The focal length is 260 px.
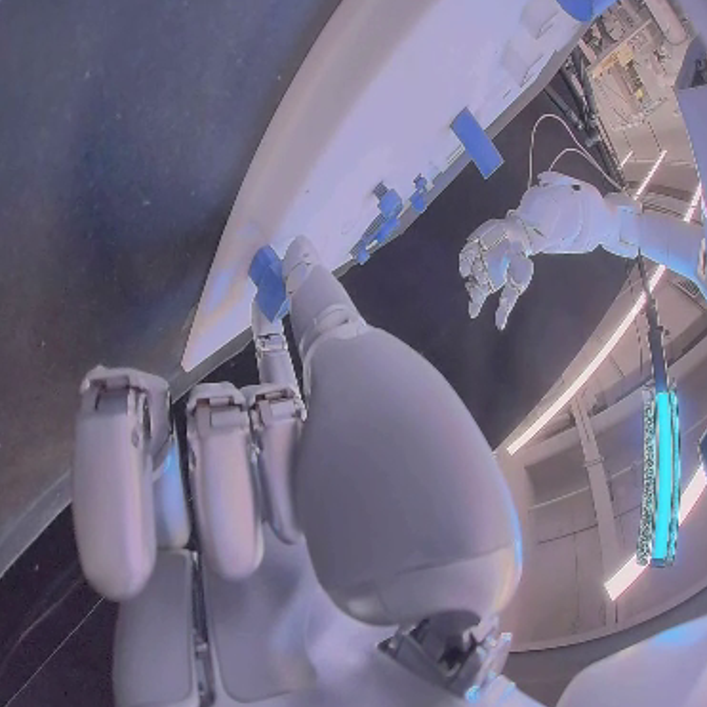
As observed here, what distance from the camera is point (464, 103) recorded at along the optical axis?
12.3cm

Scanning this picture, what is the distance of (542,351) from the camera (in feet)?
3.998

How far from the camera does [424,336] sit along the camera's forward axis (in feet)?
4.093

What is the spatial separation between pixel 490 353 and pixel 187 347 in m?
1.383

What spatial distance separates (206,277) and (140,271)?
0.041 metres

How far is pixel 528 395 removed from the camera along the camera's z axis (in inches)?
51.06

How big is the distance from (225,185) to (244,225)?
1.9 cm

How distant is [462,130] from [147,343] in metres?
0.204

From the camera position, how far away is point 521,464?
2735 millimetres

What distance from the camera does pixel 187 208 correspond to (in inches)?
2.57

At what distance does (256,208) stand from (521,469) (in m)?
3.566

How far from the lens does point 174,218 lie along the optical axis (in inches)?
2.49

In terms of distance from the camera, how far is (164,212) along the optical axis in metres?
0.058

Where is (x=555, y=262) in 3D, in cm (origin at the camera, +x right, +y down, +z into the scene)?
(104.4, -37.3, 107.2)

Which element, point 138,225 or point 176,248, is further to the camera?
point 176,248

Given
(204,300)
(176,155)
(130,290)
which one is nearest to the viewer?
(176,155)

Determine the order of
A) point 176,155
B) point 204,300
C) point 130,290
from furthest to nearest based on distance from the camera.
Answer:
point 204,300 > point 130,290 > point 176,155

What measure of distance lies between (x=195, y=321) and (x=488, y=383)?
4.738ft

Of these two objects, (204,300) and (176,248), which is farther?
(204,300)

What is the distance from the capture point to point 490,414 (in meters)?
1.354

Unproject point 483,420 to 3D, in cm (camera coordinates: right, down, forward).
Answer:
(74.5, 30.2, 136.2)

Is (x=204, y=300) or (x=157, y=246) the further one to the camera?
(x=204, y=300)

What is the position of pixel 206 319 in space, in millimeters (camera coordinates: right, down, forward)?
(-83, -16, 132)
